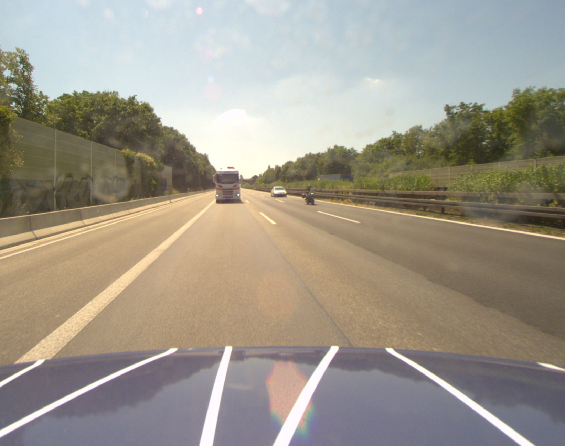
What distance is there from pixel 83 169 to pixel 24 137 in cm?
529

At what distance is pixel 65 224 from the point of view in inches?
439

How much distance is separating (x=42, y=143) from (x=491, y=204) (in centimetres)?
1887

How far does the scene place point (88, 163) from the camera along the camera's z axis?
16.9 meters

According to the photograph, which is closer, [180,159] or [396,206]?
[396,206]

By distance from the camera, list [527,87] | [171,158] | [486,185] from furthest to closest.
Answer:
1. [171,158]
2. [527,87]
3. [486,185]

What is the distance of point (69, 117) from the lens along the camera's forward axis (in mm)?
31412

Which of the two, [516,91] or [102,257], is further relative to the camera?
[516,91]

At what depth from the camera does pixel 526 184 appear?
11854 mm

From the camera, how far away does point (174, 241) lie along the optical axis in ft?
31.5

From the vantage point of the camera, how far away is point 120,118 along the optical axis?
3048 centimetres

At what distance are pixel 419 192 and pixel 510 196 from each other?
511 cm

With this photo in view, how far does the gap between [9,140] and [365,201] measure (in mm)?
23184

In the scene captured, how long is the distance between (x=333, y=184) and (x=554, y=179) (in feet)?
68.4

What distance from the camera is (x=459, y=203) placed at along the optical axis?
638 inches

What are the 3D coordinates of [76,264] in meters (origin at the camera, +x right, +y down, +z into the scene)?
(-4.85, 0.99, 6.75)

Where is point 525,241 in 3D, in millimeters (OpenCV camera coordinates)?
(6469, 421, 10017)

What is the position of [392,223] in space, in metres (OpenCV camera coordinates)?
(4.40, -0.08, 14.27)

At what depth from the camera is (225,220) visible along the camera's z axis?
50.9 feet

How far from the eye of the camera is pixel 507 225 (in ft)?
41.8

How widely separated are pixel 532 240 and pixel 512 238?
43 centimetres

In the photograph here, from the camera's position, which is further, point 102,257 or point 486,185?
point 486,185

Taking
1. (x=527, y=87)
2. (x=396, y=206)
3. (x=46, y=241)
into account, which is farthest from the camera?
(x=527, y=87)
